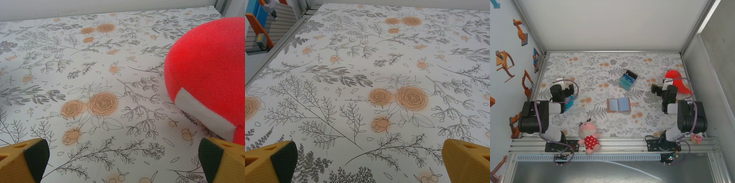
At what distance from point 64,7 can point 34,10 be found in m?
0.084

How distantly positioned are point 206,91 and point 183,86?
0.059 ft

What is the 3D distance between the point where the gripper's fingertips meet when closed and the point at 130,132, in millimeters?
81

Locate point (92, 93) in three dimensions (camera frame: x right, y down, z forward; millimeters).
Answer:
(-43, 3, 213)

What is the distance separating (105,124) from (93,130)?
0.052ft

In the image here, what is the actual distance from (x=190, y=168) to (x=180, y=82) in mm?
86

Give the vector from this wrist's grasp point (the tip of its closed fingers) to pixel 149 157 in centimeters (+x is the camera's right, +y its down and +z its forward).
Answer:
(2.7, 3.4, 6.1)

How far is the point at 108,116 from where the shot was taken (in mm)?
188

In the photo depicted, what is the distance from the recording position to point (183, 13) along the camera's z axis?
35.8 centimetres

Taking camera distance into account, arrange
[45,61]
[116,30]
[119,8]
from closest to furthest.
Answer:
[45,61]
[116,30]
[119,8]

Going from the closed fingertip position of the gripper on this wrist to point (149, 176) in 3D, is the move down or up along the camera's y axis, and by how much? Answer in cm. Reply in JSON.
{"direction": "down", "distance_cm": 4.7}

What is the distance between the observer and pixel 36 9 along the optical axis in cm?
41.8

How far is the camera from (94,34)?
31.5 cm

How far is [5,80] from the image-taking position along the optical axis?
0.789 feet

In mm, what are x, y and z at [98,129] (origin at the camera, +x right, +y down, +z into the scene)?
(-28, 45, 177)

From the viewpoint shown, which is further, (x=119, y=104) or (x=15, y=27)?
(x=15, y=27)

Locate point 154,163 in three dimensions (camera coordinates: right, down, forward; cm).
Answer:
(3.2, 7.3, 15.0)

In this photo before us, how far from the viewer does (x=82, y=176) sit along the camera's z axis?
0.146 m

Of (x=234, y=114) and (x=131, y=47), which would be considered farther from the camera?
(x=131, y=47)

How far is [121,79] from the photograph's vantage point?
22.8 cm

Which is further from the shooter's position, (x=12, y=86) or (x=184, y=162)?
(x=12, y=86)

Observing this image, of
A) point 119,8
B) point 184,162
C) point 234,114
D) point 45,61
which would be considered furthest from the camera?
point 119,8

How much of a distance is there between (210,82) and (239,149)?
5.5 centimetres

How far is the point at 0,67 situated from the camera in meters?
0.263

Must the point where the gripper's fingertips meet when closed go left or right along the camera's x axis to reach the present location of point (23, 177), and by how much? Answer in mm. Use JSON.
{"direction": "left", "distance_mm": 49}

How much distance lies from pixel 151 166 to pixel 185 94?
80mm

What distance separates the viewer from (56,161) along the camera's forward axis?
0.156 metres
